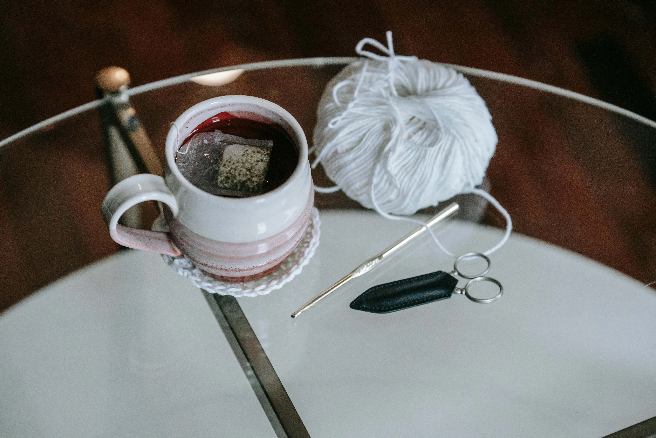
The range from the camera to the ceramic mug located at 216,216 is 46.1 centimetres.
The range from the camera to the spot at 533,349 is 54.5 centimetres.
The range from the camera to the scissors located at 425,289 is 55.4 centimetres.
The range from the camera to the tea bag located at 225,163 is 48.2 centimetres.
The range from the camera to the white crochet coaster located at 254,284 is 51.6 centimetres.
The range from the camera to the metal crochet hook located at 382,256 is 56.9 centimetres.
